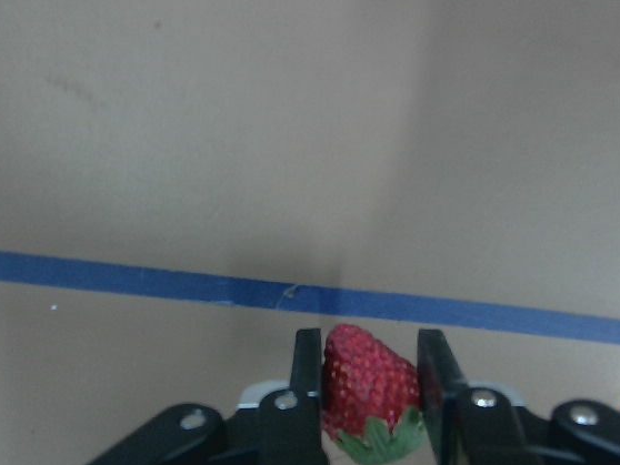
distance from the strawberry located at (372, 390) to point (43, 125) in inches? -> 4.6 in
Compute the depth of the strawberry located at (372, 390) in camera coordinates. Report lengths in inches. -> 5.5 in
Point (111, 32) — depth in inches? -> 5.6 in
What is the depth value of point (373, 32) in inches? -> 5.8 in
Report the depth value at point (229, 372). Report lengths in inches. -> 6.9 in
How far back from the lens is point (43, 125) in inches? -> 5.9 in
